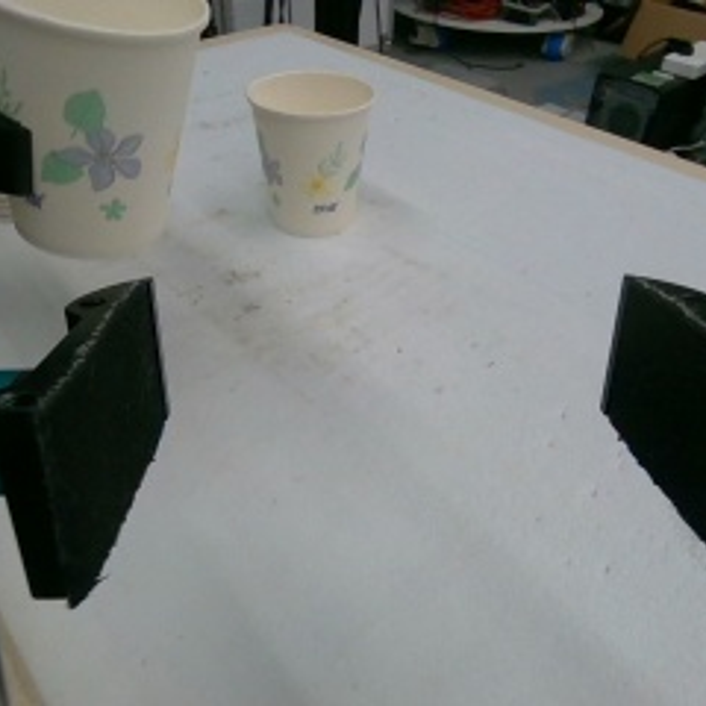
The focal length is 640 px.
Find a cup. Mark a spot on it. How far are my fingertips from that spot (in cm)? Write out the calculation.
Where the fingertips would meet: pixel (385, 389), depth ≈ 11.2 cm
Cup: pixel (325, 125), depth ≈ 34.5 cm
Forward = object depth - fingertip depth = 34.5 - 11.2 = 23.3 cm
Right of the fingertips ≈ -1.4 cm
Down from the fingertips ≈ -12.9 cm
Straight-line distance = √(forward² + right² + down²) = √(23.3² + (-1.4)² + (-12.9)²) = 26.7 cm
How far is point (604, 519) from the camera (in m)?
0.244
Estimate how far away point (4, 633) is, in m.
0.207
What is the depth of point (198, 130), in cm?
51.7
